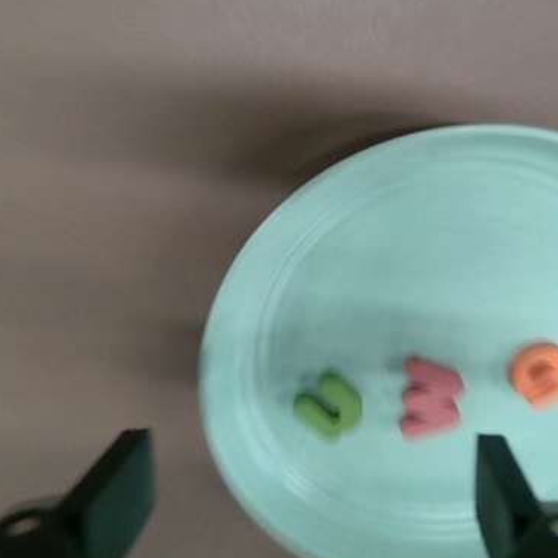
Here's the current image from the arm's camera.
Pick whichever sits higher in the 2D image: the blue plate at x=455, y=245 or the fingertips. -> The blue plate at x=455, y=245
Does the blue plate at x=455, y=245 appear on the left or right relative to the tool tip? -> Right
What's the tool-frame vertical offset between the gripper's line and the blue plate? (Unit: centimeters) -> Up: 4.9 centimeters
